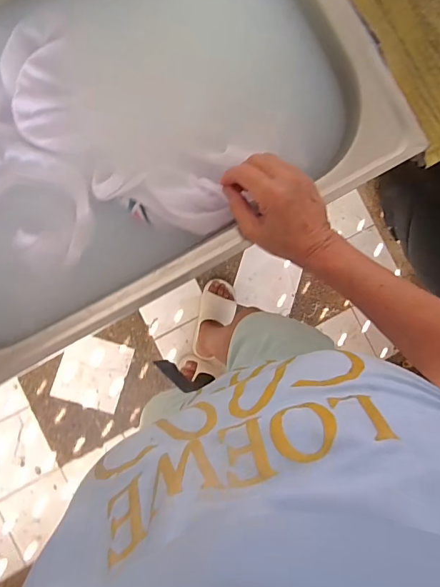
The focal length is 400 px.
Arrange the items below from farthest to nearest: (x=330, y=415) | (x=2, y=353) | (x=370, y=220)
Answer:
(x=370, y=220)
(x=2, y=353)
(x=330, y=415)

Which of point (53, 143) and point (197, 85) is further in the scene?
point (197, 85)

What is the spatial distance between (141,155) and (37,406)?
1.007 meters

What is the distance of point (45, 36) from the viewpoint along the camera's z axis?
413 mm

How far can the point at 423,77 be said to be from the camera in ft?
1.385

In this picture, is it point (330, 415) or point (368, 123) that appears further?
point (368, 123)

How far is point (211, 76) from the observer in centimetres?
47.0

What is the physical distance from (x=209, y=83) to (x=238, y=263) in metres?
0.792

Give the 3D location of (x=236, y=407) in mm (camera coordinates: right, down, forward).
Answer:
(9, 67, 251)

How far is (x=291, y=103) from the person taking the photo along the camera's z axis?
470 millimetres

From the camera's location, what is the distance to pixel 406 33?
0.418m

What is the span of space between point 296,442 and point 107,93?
16.75 inches

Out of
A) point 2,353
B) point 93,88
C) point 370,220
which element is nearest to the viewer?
point 2,353

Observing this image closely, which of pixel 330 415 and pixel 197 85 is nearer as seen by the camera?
pixel 330 415

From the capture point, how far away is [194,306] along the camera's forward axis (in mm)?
1232

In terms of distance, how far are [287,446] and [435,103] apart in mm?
414

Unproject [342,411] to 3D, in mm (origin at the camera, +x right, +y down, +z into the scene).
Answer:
(63, 60, 216)

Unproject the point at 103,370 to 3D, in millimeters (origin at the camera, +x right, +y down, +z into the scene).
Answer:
(-351, 225, 1224)

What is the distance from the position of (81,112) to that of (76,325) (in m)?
0.243

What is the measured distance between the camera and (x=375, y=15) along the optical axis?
41.6 centimetres

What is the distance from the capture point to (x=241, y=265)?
1.243 metres

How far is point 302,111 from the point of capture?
0.472m

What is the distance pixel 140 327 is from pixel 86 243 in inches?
31.74
